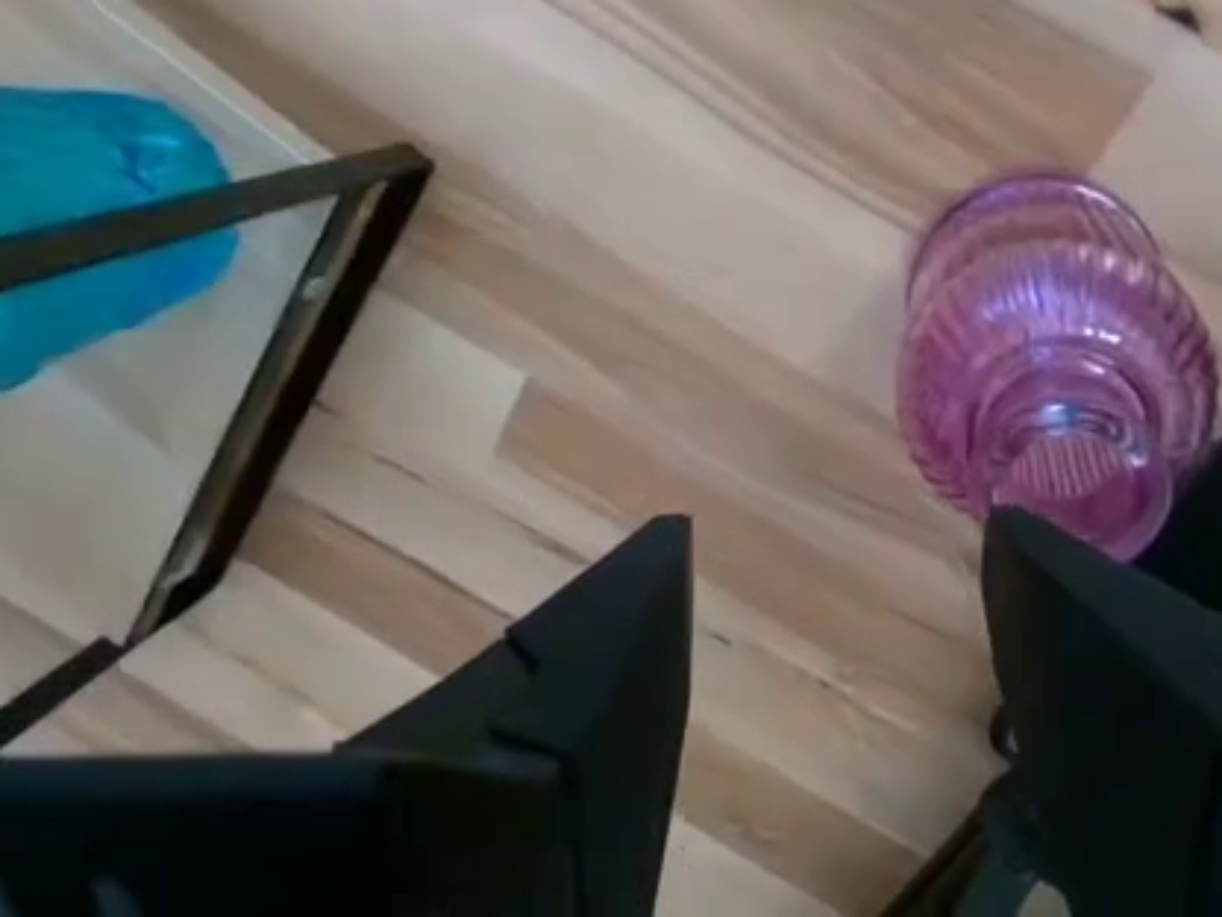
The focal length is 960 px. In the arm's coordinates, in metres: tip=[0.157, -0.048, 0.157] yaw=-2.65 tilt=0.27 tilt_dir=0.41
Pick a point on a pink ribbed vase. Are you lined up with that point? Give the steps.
Pink ribbed vase: pixel (1056, 389)
Going straight down, the gripper lands at: (917, 356)
Offset right in the picture ≈ 0.026 m
Offset up in the picture ≈ 0.001 m
Picture right, in the arm's axes = (cos(yaw), sin(yaw)) = (cos(-2.65), sin(-2.65)) = (-0.882, -0.472)
Picture up, in the arm's axes = (-sin(yaw), cos(yaw)) = (0.472, -0.882)
Move = offset right × picture right + offset up × picture up = 0.026 × (-0.882, -0.472) + 0.001 × (0.472, -0.882) = (-0.022, -0.013) m
New position = tip + move = (0.157, -0.048) + (-0.022, -0.013) = (0.135, -0.061) m
Length of the move = √((-0.022)² + (-0.013)²) = 0.026 m
Lined up (within 0.02 m)? 0.026 ≥ 0.02, so no
